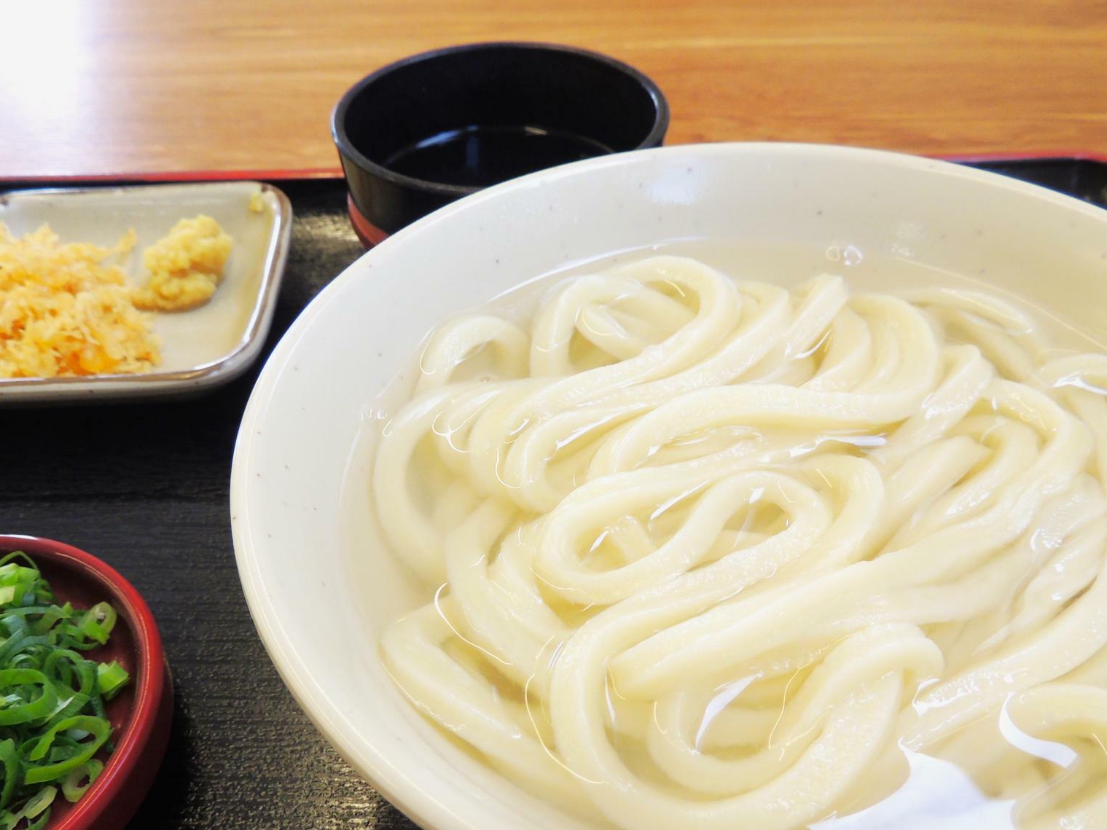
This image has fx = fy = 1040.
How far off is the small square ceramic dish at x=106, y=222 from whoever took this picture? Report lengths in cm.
about 30.4 cm
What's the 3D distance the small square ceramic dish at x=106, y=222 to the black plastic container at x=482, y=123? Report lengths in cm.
about 11.4 cm
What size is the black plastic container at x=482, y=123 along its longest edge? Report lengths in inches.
about 3.5 in
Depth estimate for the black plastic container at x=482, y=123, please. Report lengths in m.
about 0.295 m
